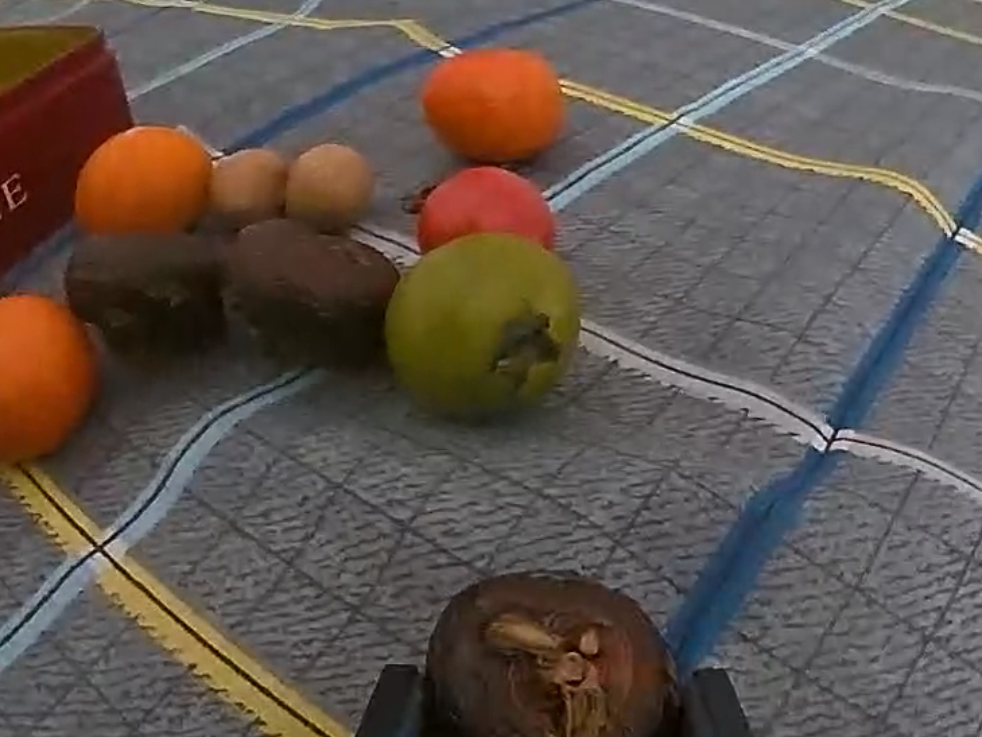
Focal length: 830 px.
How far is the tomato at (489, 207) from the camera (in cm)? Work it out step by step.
True span ≈ 3.0 cm
Edge pixels: (420, 209), (549, 207)
Span in pixels = sqrt((549 - 420)^2 + (209 - 207)^2) = 129 px
Distance from the camera = focal length * true span / span in pixels = 830 * 3.0 / 129 = 19.3 cm
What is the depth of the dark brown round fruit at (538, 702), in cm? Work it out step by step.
True span ≈ 3.3 cm
Edge pixels: (427, 697), (673, 709)
Span in pixels = sqrt((673 - 427)^2 + (709 - 697)^2) = 246 px
Distance from the camera = focal length * true span / span in pixels = 830 * 3.3 / 246 = 11.1 cm
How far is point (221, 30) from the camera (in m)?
0.334
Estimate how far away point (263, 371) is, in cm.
17.8
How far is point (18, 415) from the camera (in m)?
0.148
